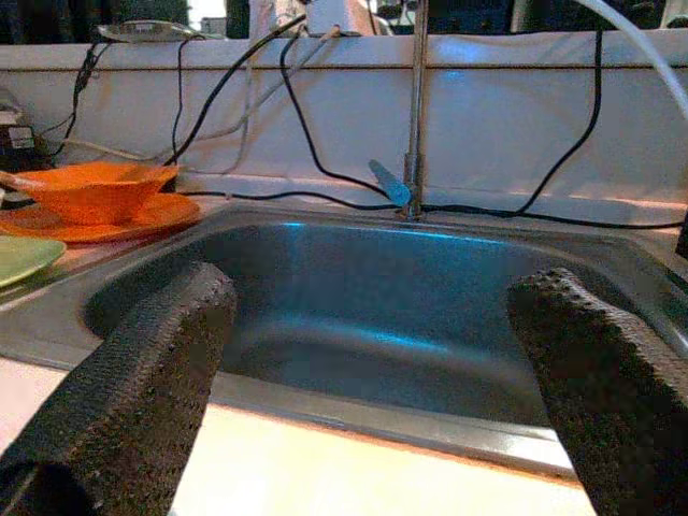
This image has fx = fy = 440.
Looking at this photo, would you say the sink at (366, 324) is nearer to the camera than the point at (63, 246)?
no
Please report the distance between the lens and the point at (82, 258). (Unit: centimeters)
The depth is 42.1 cm.
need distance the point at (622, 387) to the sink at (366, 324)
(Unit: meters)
Around 0.527 m.
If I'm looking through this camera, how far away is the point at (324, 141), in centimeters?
61.7 cm.
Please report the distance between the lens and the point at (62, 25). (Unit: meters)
The point at (62, 25) sits about 0.751 m away.
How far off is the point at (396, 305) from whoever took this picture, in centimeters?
I'd say 57.1 cm.
